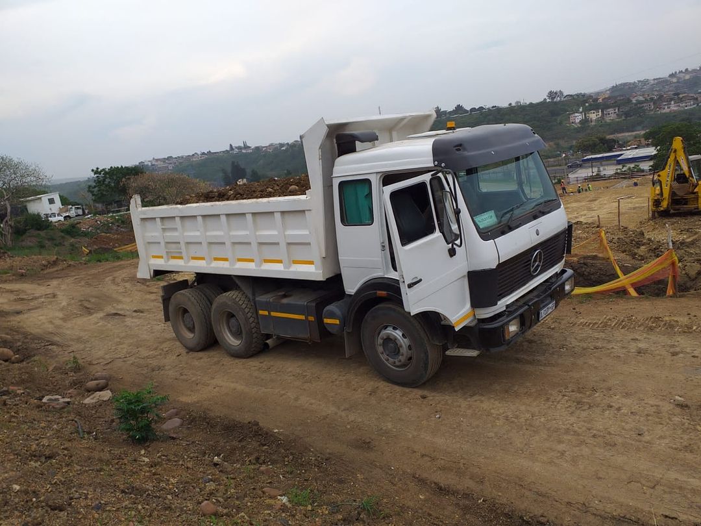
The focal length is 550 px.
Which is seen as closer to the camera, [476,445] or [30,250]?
[476,445]

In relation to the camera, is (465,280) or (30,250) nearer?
(465,280)

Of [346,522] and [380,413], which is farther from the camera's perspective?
[380,413]

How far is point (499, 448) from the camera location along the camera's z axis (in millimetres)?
4781

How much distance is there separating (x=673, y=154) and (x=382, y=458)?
18.3 meters

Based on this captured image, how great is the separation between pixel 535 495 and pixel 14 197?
3966 centimetres

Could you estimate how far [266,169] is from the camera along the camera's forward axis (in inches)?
3036

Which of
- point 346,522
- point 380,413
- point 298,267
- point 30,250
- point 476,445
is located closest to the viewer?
point 346,522

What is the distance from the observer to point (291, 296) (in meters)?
7.20

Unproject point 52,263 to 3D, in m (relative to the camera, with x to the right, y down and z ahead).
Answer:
(-11.86, 0.04, 21.83)

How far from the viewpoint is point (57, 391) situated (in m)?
7.39

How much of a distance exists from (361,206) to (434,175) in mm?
1031

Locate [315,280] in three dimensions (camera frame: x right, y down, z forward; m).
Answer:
(-0.43, 0.21, 6.67)

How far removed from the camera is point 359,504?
4.11 metres

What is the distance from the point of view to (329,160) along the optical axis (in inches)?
248

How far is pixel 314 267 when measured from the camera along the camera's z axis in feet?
21.6

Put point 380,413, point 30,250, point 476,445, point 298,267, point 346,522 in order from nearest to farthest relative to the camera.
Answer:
1. point 346,522
2. point 476,445
3. point 380,413
4. point 298,267
5. point 30,250

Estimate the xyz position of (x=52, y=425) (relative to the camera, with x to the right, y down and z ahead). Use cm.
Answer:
(-311, 170, 573)

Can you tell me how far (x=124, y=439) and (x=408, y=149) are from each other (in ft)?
13.4

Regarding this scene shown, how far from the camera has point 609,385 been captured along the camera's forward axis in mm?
5578

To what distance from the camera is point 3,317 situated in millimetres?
12414

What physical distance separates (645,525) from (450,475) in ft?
4.71

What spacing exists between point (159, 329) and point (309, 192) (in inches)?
217
